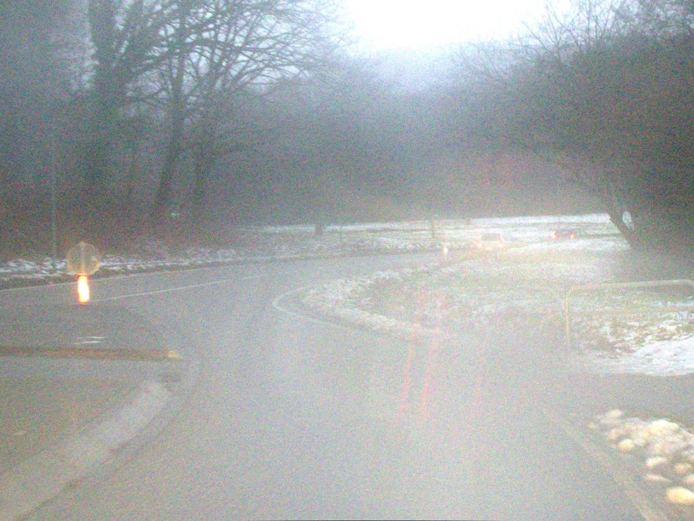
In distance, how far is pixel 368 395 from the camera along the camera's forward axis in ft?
48.7

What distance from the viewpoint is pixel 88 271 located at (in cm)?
2804

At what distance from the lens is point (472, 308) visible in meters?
30.4

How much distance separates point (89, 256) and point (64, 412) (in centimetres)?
1639

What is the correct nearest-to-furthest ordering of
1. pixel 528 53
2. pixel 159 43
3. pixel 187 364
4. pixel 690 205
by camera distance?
pixel 187 364, pixel 690 205, pixel 528 53, pixel 159 43

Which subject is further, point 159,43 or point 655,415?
point 159,43

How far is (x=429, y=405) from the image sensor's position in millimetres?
14406

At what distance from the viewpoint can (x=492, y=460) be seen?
34.9ft

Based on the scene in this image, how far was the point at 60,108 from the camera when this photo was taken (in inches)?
2940

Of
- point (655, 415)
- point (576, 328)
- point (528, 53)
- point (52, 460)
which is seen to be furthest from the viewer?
point (528, 53)

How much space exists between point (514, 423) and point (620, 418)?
921mm

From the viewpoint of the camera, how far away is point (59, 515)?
8.22 m

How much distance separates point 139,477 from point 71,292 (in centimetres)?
1892

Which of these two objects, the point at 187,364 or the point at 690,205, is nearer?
the point at 187,364

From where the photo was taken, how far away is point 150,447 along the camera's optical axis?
1106cm

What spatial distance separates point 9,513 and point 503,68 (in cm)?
4123

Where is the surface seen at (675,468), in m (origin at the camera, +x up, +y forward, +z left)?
(-1.43, 10.26, -2.28)

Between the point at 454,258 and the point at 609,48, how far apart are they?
2256 cm

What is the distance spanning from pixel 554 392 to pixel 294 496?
7.34 meters

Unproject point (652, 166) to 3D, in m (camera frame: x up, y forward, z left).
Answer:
(2.64, 41.98, -8.66)

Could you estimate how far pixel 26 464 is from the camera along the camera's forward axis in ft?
29.5

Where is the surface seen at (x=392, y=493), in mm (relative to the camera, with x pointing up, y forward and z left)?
(-1426, 9166, -283)
